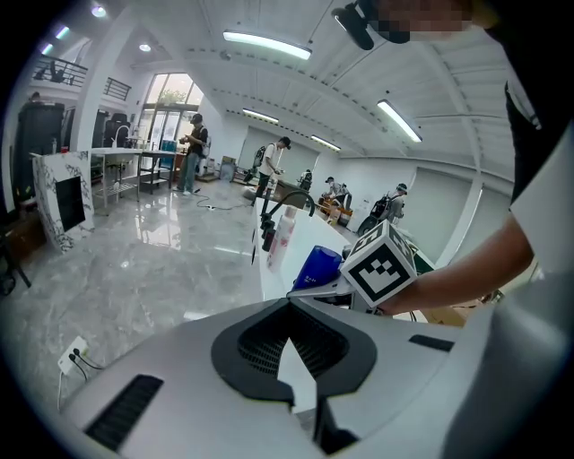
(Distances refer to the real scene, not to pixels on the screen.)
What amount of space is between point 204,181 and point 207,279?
4105mm

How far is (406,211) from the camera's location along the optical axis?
2916 mm

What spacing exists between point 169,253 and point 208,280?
0.484 metres

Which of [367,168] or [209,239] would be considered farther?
[367,168]

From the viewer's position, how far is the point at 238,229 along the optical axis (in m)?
1.845

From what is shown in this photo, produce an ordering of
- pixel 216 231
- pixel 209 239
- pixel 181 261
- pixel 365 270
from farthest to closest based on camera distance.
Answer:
pixel 216 231, pixel 209 239, pixel 181 261, pixel 365 270

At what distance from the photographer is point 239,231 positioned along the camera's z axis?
5.856 ft

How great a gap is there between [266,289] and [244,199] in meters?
3.335

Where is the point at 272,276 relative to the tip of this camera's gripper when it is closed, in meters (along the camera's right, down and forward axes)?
(-0.056, 0.091, 0.305)

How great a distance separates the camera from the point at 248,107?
333.0 centimetres

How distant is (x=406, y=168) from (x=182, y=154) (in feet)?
19.892

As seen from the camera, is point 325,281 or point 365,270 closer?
point 365,270

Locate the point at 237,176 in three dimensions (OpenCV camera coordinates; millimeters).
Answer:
(-2142, -2338, 5354)

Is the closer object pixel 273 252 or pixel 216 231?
pixel 273 252

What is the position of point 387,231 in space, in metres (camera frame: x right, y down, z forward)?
(0.116, 0.001, 0.136)

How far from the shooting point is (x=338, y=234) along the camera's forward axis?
1164mm

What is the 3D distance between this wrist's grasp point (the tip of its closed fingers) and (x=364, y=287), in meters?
0.090

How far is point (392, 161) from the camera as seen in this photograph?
3.291 metres

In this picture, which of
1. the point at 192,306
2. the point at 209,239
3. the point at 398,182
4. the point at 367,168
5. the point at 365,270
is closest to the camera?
the point at 365,270

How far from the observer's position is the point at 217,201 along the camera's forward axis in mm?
2586

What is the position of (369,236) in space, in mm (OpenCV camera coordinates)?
(114, 7, 173)

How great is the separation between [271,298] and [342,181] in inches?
221.84

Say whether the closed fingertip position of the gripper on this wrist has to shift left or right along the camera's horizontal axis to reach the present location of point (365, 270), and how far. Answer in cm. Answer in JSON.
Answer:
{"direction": "right", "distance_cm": 8.1}

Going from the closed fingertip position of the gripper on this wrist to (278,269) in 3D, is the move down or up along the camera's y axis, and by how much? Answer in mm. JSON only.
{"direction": "down", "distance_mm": 74}

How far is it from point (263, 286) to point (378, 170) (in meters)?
4.975

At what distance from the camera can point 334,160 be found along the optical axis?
4.947 meters

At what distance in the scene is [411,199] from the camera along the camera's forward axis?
2.824 meters
